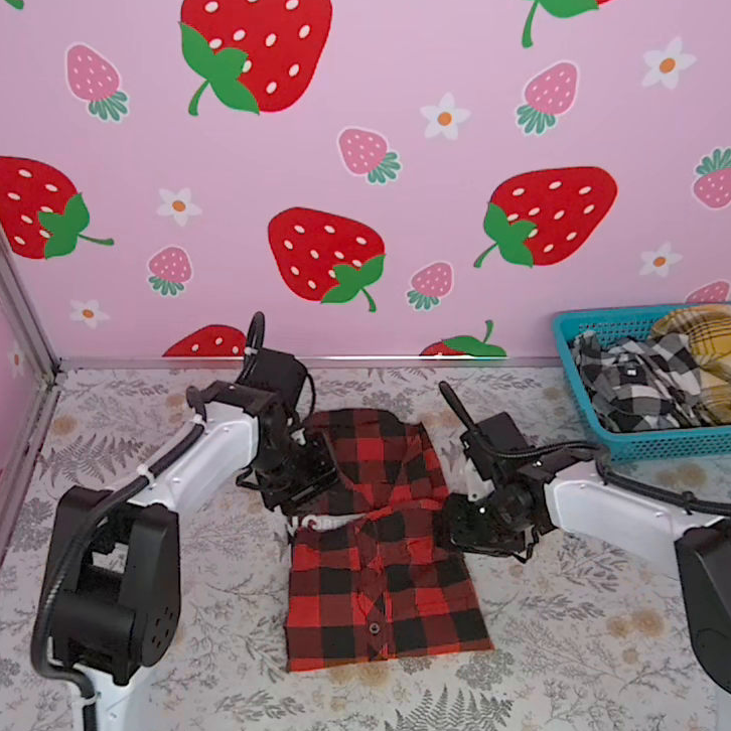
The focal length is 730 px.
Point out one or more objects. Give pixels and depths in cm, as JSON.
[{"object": "teal plastic basket", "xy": [661, 380], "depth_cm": 108.2}, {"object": "black white plaid shirt", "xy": [652, 384], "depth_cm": 107.5}]
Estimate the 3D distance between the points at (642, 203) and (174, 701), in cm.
92.4
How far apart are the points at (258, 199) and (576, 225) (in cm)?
46.0
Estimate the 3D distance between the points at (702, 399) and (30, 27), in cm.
101.8
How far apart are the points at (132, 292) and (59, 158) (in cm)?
23.6
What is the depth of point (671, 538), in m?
0.570
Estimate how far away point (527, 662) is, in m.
0.909
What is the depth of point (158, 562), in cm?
54.1
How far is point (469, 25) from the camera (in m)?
0.870
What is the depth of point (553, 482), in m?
0.708
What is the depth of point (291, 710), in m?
0.872
